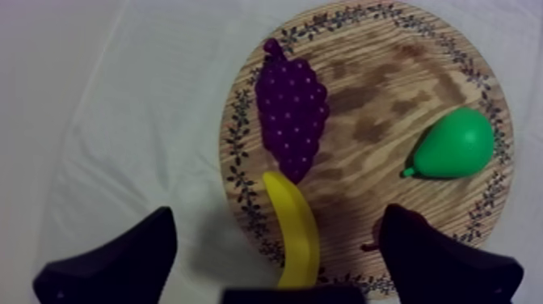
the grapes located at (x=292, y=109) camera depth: 28 centimetres
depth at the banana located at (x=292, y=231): 28 centimetres
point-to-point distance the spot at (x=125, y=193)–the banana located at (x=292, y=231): 23 centimetres
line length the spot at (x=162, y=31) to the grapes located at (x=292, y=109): 23 centimetres
